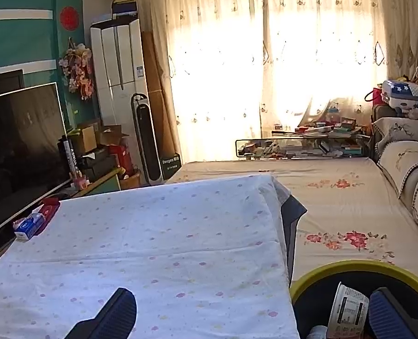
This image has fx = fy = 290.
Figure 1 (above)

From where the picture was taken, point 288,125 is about 9.5 ft away.
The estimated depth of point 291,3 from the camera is 8.0 ft.
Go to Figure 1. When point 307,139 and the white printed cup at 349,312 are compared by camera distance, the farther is point 307,139.
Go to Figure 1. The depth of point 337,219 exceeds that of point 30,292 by 3.4 ft.
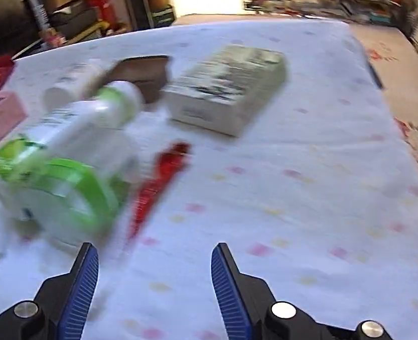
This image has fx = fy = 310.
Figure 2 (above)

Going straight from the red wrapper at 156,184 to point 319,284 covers 0.4 ft.
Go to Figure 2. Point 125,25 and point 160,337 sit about 8.4 ft from each other.
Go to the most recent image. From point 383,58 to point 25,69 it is 5.8 ft.
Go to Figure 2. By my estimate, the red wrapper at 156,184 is 0.7 ft from the camera.
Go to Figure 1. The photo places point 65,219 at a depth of 2.0 ft.
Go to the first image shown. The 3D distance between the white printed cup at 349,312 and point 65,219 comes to 2.0 ft.
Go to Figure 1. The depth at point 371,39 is 7.6 ft.
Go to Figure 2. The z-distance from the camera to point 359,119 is 0.8 ft.
